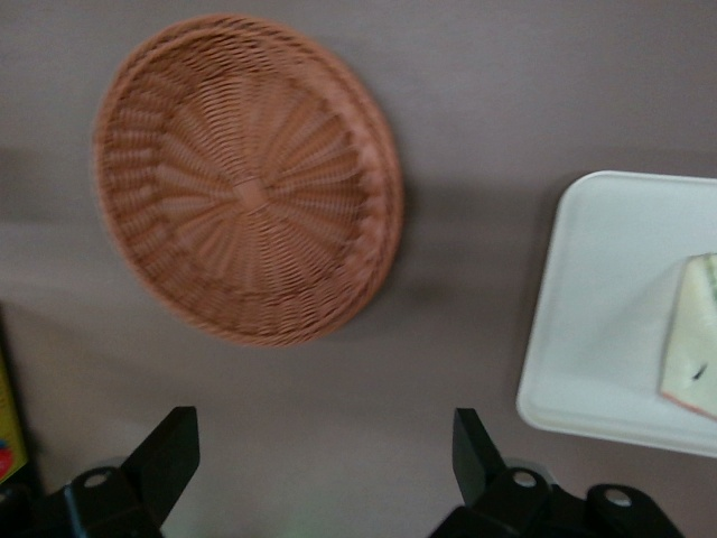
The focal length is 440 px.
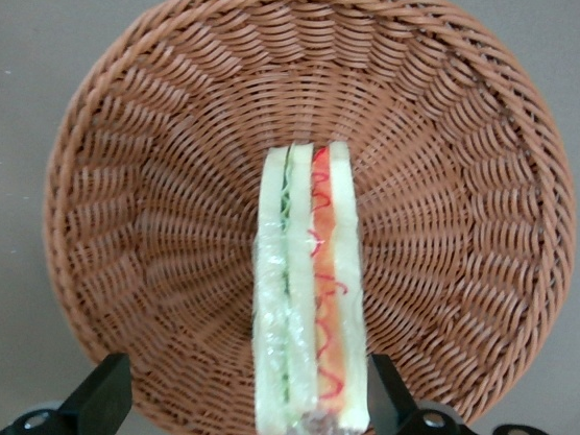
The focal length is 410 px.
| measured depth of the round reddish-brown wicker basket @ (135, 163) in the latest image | 25.7 centimeters |
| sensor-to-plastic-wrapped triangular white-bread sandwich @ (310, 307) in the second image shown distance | 18.3 centimeters |
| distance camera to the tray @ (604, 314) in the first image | 40.8 centimeters |
